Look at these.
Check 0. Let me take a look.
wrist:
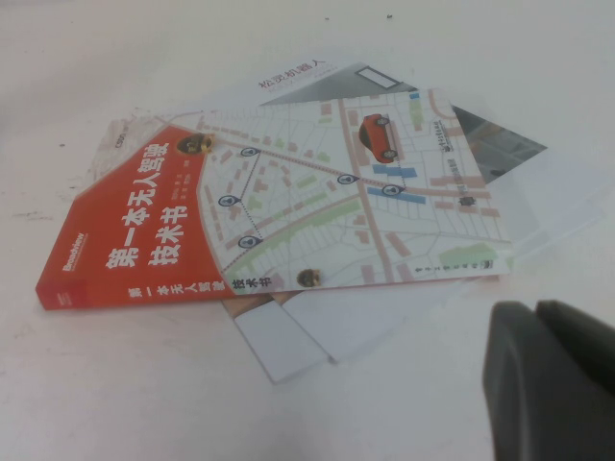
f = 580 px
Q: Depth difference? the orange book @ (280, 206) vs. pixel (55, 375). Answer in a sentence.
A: From the viewpoint, the orange book @ (280, 206) is farther than pixel (55, 375) by approximately 5.1 centimetres.
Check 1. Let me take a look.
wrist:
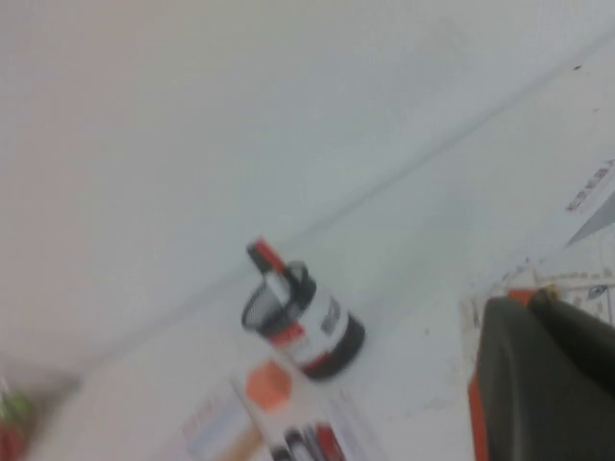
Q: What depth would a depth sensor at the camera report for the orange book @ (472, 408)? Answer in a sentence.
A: The orange book @ (472, 408) has a depth from the camera of 41.1 centimetres.
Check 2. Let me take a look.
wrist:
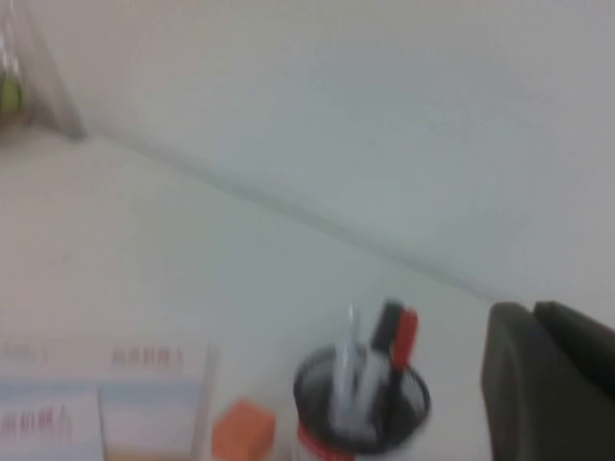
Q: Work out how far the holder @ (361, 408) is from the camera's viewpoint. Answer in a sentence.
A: From where the picture was taken, the holder @ (361, 408) is about 39.8 centimetres away.
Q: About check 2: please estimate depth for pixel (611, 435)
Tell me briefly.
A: Measured from the camera, pixel (611, 435) is 6.9 centimetres away.
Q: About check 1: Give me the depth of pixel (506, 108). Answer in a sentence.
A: Seen from the camera, pixel (506, 108) lies at a depth of 77.3 centimetres.
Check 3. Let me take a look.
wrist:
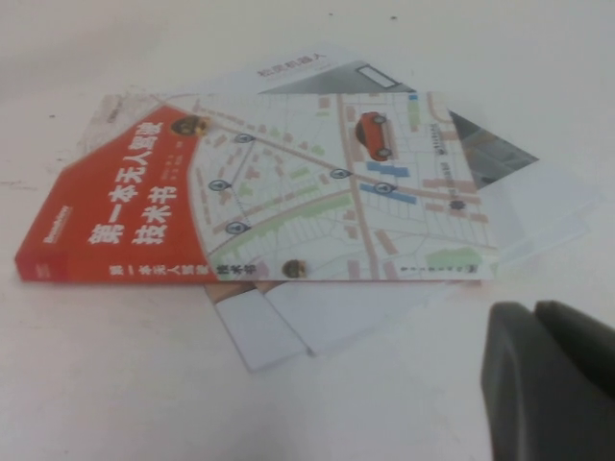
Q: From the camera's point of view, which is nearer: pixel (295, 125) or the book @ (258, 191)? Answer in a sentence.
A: Pixel (295, 125) and the book @ (258, 191) differ in depth, and the closer of them is the book @ (258, 191).
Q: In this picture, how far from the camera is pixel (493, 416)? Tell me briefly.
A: The photo places pixel (493, 416) at a depth of 11.3 centimetres.
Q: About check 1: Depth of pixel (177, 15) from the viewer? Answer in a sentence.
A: Judging by eye, pixel (177, 15) is 76.4 centimetres from the camera.
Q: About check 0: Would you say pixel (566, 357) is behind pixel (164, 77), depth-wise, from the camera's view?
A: no
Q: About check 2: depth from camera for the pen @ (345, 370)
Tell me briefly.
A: Measured from the camera, the pen @ (345, 370) is 41.8 centimetres away.
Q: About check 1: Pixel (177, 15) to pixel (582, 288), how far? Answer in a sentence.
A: The vector from pixel (177, 15) to pixel (582, 288) has a length of 59.8 centimetres.
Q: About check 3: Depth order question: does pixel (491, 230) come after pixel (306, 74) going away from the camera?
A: no
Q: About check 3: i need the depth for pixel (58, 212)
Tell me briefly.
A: Pixel (58, 212) appears at a camera distance of 32.5 centimetres.
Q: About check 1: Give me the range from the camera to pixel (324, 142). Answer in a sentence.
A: The distance from the camera to pixel (324, 142) comes out to 85.1 centimetres.
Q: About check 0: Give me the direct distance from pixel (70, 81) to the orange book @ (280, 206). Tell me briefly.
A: Pixel (70, 81) and the orange book @ (280, 206) are 32.8 centimetres apart.
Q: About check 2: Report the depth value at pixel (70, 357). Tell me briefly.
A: Pixel (70, 357) lies at roughly 56.1 centimetres from the camera.
